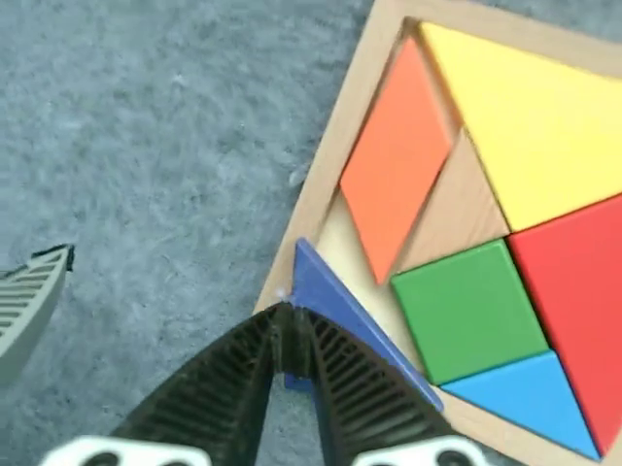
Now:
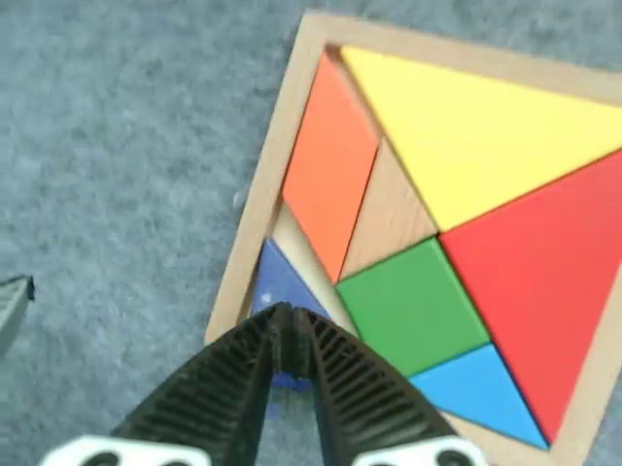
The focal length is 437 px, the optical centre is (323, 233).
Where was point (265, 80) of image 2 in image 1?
[331, 51]
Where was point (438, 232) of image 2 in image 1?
[510, 232]
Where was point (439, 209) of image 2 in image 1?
[513, 208]
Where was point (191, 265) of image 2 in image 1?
[238, 244]
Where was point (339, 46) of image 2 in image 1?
[419, 20]
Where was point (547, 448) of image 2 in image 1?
[599, 459]
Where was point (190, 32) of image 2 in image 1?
out of view
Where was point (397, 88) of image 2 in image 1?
[481, 73]
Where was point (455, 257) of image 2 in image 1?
[528, 260]
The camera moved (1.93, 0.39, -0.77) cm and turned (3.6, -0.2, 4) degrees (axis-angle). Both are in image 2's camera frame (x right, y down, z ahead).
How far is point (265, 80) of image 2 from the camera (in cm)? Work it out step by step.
Match in image 1: (331, 51)
Lens distortion: small
Corrected for the turn = (331, 51) rotated by (-3.6, 0.2, -4) degrees = (321, 82)
Disparity in x = 321 - 265 = 56 px
Pixels from centre = 321 - 323 = -2 px
Depth = (focal length * move right - pixels from centre * move ahead) / disparity = (437 * 1.93 - (-2) * (-0.77)) / 56 = (843.41 - 1.54) / 56 = 841.87 / 56 = 15.0 cm
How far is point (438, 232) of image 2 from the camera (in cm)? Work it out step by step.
Match in image 1: (510, 232)
Lens distortion: small
Corrected for the turn = (510, 232) rotated by (-3.6, 0.2, -4) degrees = (512, 246)
Disparity in x = 512 - 438 = 74 px
Pixels from centre = 512 - 323 = 189 px
Depth = (focal length * move right - pixels from centre * move ahead) / disparity = (437 * 1.93 - 189 * (-0.77)) / 74 = (843.41 - (-145.53)) / 74 = 988.94 / 74 = 13.4 cm
